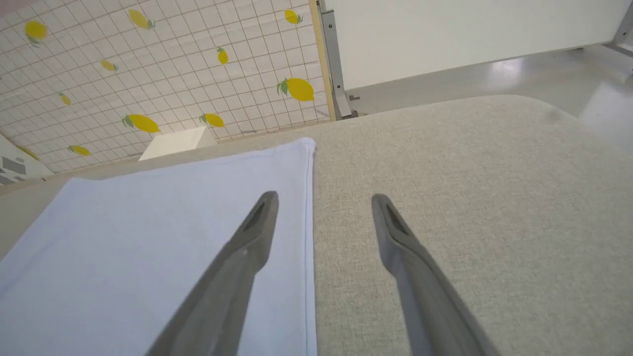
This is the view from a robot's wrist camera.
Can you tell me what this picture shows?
Two dark gripper fingers reach over a speckled grey-beige table partly covered by a plain pale cloth, with a lemon-patterned grid material behind it.
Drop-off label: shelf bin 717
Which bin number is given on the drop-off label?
Bin 717
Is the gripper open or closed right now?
Open
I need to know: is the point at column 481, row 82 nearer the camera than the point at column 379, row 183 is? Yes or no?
no
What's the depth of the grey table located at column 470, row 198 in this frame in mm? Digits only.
231
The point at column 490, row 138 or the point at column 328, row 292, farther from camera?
point at column 490, row 138
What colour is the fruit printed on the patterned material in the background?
Yellow
